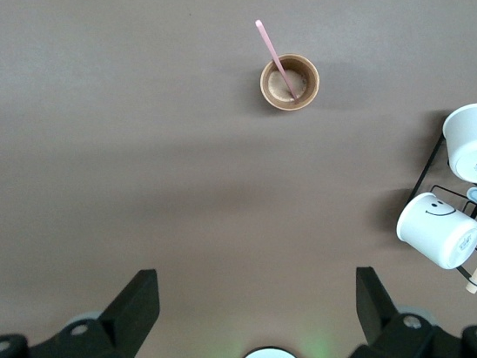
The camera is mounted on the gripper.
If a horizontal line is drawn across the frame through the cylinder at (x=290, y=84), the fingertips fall below it.
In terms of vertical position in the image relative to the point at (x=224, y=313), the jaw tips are further up.
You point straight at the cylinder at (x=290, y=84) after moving 3.1 cm right and 12.4 cm up.
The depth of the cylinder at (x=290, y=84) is 57.4 cm.
